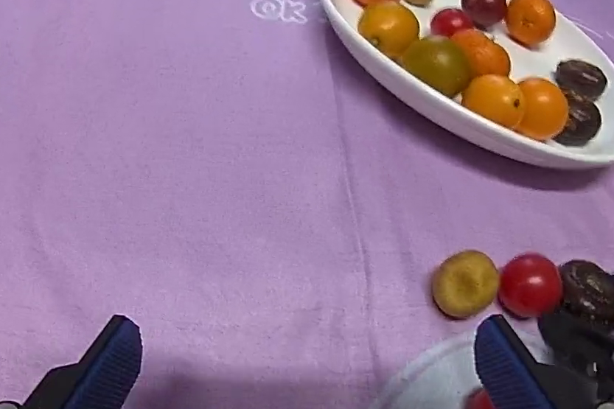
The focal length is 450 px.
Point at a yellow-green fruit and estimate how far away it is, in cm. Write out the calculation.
Position in the image: (466, 279)
Edges: (435, 303), (494, 264)
Size in pixels = √((494 − 435)² + (303 − 264)²) = 71 px
True size ≈ 2.8 cm
Depth = focal length × true size / size in pixels = 450 × 2.8 / 71 = 17.7 cm
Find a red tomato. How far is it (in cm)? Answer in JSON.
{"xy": [532, 286], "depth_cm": 17.1}
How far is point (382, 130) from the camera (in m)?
0.237
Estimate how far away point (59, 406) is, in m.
0.073
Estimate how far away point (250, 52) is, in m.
0.256
